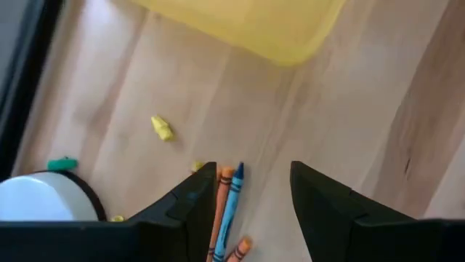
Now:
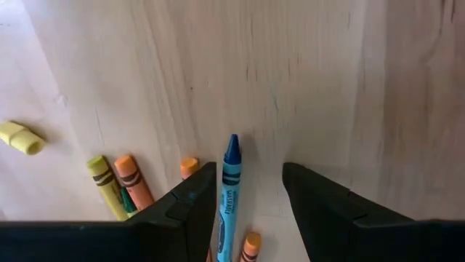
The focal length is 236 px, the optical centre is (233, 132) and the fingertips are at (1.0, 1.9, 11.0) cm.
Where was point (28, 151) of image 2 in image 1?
[165, 139]
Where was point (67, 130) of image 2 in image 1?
[191, 138]
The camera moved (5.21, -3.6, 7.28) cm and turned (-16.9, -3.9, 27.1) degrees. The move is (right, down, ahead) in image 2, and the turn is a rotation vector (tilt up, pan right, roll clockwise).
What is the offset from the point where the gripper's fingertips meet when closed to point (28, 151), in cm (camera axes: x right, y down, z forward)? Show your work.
Match in image 1: (165, 139)
Lens distortion: small
Without the rotation = (165, 139) rotated by (16.9, 3.9, -27.1) degrees = (175, 98)
Parallax in x = 175 − 28 = 147 px
Pixels from centre = 175 − 233 = -58 px
Depth = (focal length × move right − pixels from centre × move ahead) ÷ parallax = (236 × 5.21 − (-58) × 7.28) ÷ 147 = (1229.56 − (-422.24)) ÷ 147 = 1651.8 ÷ 147 = 11.2 cm
Right of the camera ≈ -9.9 cm
Down from the camera ≈ 0.9 cm
Offset = (right, down, depth) − fingertips = (-9.9, 0.9, 11.2) − (1.0, 1.9, 11.0) = (-10.9, -1.0, 0.2) cm
Would the fingertips close on that exact spot? no
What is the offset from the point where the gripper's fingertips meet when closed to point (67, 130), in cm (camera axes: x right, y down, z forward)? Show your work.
Match in image 1: (191, 138)
Lens distortion: small
Without the rotation = (191, 138) rotated by (16.9, 3.9, -27.1) degrees = (197, 85)
Parallax in x = 197 − 67 = 130 px
Pixels from centre = 197 − 233 = -36 px
Depth = (focal length × move right − pixels from centre × move ahead) ÷ parallax = (236 × 5.21 − (-36) × 7.28) ÷ 130 = (1229.56 − (-262.08)) ÷ 130 = 1491.64 ÷ 130 = 11.5 cm
Right of the camera = (x − centre x) × depth ÷ focal length = (67 − 233) × 11.5 ÷ 236 = -8.1 cm
Down from the camera = (y − centre y) × depth ÷ focal length = (130 − 132) × 11.5 ÷ 236 = -0.1 cm
Offset = (right, down, depth) − fingertips = (-8.1, -0.1, 11.5) − (1.0, 1.9, 11.0) = (-9.1, -2.0, 0.5) cm
Would the fingertips close on that exact spot? no
